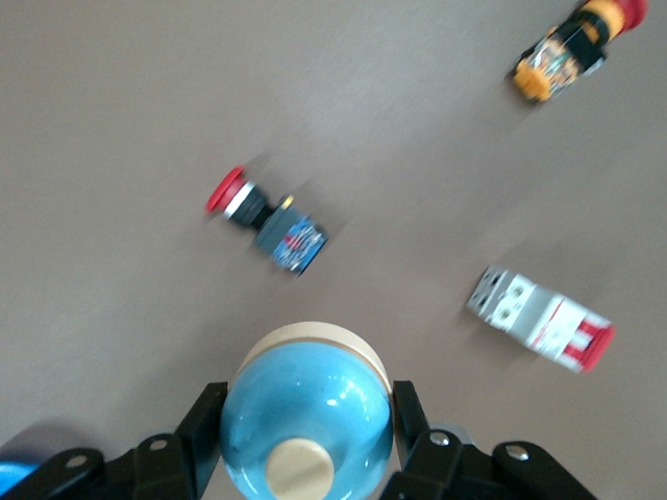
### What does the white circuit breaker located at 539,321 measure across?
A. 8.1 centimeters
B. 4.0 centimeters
B

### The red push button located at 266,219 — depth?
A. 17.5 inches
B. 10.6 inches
B

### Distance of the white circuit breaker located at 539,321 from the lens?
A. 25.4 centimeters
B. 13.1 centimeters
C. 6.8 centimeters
A

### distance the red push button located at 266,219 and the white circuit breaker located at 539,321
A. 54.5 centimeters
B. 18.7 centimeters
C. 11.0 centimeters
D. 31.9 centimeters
B

